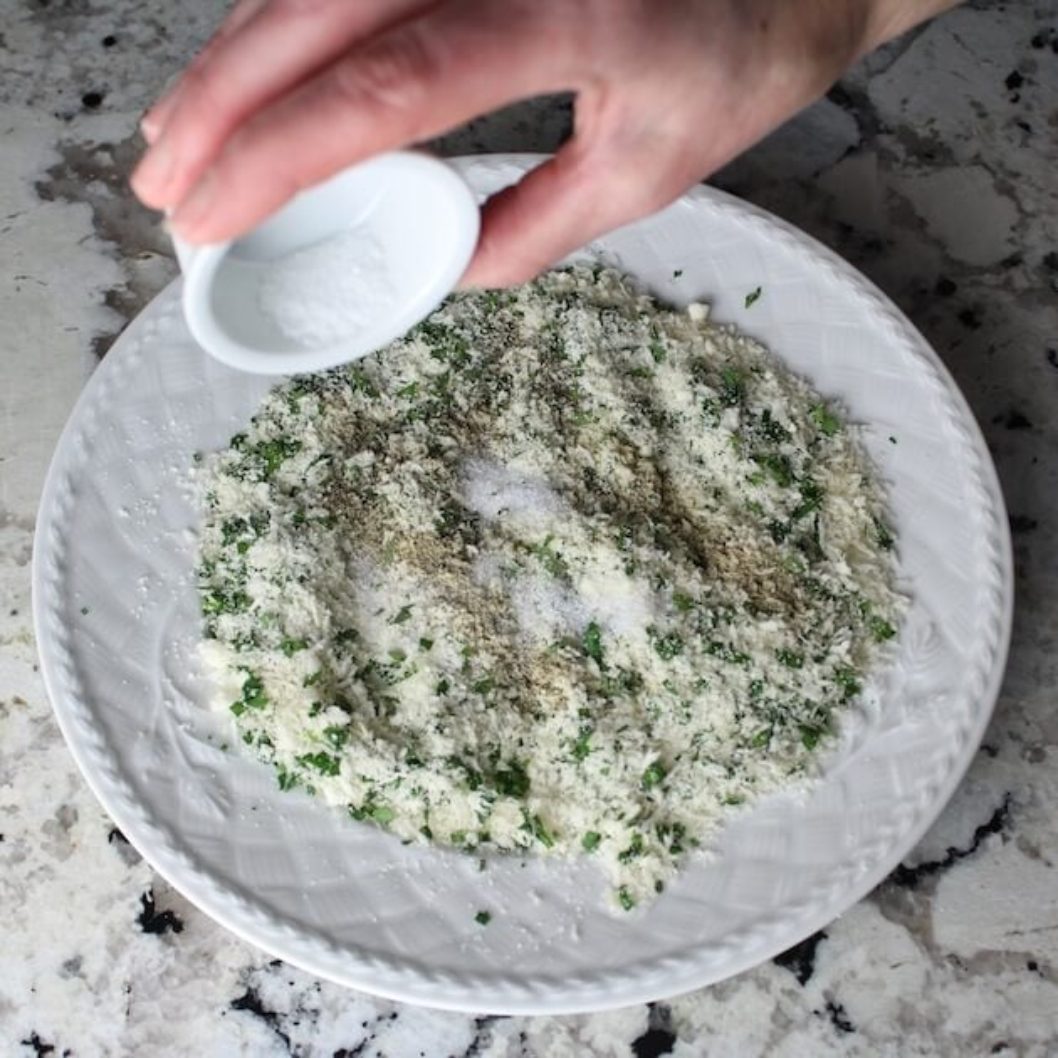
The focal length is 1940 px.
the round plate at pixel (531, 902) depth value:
47.4 cm
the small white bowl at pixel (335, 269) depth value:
44.2 cm
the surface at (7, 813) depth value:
51.4 cm
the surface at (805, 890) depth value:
47.0 cm
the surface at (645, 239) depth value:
55.6 cm
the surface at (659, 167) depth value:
41.8 cm
